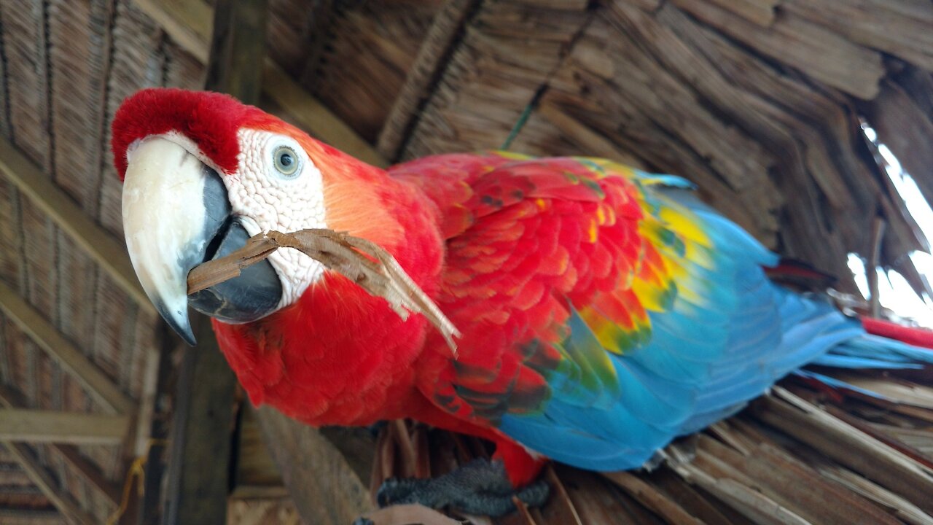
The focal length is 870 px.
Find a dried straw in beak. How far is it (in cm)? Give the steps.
Location: (337, 259)
Endpoints: (197, 265), (458, 331)
Size in pixels = sqrt((458 - 197)^2 + (331 - 265)^2) = 269 px
True size ≈ 12.0 cm
Depth = focal length * true size / size in pixels = 870 * 12.0 / 269 = 38.8 cm
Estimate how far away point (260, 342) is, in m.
0.516
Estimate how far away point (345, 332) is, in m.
0.509
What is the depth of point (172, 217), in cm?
43.8
